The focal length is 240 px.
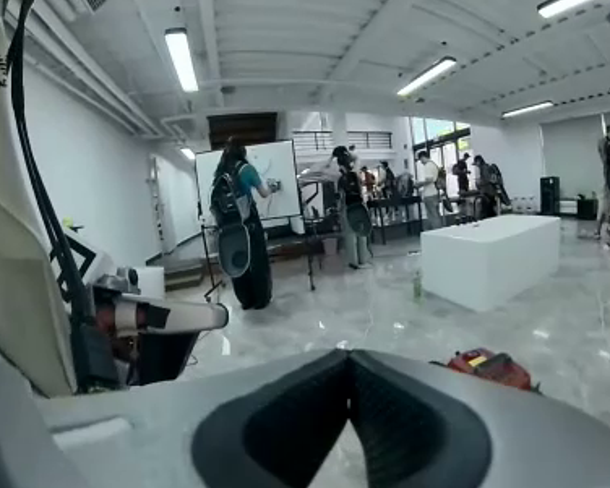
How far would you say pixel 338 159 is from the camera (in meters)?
3.071

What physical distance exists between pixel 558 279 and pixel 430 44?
3.261 meters

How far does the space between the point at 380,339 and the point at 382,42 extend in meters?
3.360

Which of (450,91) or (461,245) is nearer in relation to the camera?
(461,245)

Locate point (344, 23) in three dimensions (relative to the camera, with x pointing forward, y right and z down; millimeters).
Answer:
(2075, 336, -2446)

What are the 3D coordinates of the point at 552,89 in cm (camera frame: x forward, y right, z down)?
(267.1, 469.6, -303.3)

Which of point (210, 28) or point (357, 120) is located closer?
point (210, 28)

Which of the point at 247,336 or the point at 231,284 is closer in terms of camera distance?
the point at 247,336

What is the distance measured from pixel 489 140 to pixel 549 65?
79.37 inches

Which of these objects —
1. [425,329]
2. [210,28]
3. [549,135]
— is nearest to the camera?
[425,329]

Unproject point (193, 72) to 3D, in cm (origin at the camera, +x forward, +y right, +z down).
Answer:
(225.8, -128.7, -183.0)

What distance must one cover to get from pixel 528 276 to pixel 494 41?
3097 mm

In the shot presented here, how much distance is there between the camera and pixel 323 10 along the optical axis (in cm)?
186.8

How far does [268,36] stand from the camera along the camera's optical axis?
2.267m

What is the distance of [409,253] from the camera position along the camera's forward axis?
3.532m

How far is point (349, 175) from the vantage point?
3.024 meters

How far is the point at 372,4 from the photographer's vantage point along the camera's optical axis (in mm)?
1730

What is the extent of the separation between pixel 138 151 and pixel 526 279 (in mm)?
5952

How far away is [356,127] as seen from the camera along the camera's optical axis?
4.527m

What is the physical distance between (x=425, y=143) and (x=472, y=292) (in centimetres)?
397.1

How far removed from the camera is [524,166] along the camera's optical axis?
11.801ft

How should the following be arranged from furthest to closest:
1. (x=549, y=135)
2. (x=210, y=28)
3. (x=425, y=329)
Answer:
(x=549, y=135)
(x=210, y=28)
(x=425, y=329)

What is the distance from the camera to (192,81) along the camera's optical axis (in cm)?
244.8
